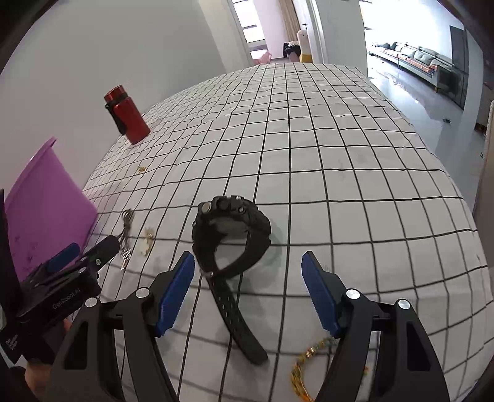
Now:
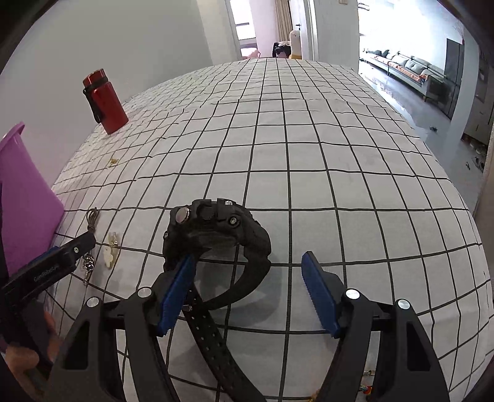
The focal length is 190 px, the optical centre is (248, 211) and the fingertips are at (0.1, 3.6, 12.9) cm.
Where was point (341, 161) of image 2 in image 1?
[336, 161]
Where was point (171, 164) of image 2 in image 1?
[195, 170]
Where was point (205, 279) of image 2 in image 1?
[224, 256]
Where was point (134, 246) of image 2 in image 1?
[167, 237]
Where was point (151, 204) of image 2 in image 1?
[179, 204]
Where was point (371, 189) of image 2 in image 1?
[360, 184]
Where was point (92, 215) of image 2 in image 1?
[126, 215]
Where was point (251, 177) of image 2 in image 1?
[260, 179]
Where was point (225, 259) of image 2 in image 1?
[240, 241]
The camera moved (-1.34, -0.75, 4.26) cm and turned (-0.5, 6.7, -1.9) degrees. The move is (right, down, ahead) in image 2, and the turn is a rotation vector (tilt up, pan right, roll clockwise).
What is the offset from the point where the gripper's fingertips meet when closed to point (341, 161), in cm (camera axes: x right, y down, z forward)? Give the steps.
Match in image 1: (336, 161)
Lens distortion: noticeable, but triangulation still works here
Corrected for the turn = (336, 161) rotated by (0.5, -6.7, 1.9) degrees = (312, 164)
Shift in x = 312 - 341 = -29 px
Pixels from centre = 312 - 248 = 64 px
Depth = (focal length × move right - pixels from centre × move ahead) / shift = (190 × (-1.34) - 64 × 4.26) / (-29) = (-254.6 - 272.64) / (-29) = -527.24 / (-29) = 18.2 cm
Right of the camera ≈ 10.1 cm
Down from the camera ≈ -5.3 cm
Offset = (right, down, depth) - fingertips = (10.1, -5.3, 18.2) - (0.1, 3.6, 12.9) = (10.0, -8.9, 5.3) cm
Between the fingers? no
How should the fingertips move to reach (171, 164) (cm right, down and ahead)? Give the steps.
Match in image 1: (195, 170)
Lens distortion: small
Corrected for the turn = (195, 170) rotated by (0.5, -6.7, 1.9) degrees = (172, 164)
Shift in x = 172 - 171 = 1 px, too small to triangulate
Estimated depth ≈ 21.6 cm
Right of the camera ≈ -9.4 cm
Down from the camera ≈ -5.8 cm
Offset = (right, down, depth) - fingertips = (-9.4, -5.8, 21.6) - (0.1, 3.6, 12.9) = (-9.5, -9.4, 8.7) cm
Between the fingers? no
